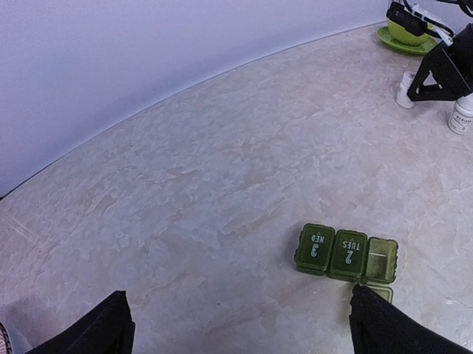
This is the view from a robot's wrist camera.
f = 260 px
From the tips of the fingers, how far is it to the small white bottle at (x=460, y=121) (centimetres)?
36.2
